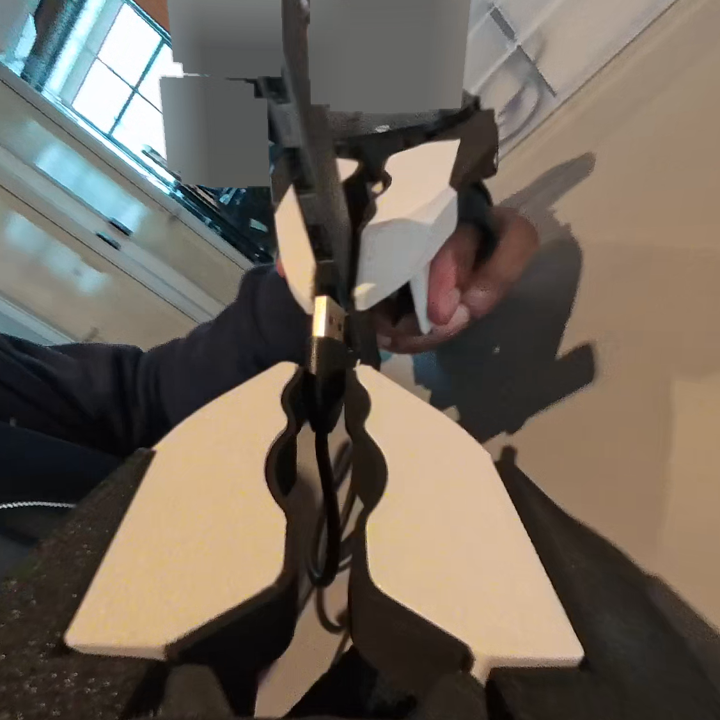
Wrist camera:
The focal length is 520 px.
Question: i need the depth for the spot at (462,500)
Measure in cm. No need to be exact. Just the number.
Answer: 9

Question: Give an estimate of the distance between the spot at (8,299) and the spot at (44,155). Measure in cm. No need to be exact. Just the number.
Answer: 155

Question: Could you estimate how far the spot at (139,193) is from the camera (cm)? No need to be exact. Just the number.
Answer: 402

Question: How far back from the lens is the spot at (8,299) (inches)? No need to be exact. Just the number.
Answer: 93

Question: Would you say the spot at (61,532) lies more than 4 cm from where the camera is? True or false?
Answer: True.

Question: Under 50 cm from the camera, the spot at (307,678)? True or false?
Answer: True.

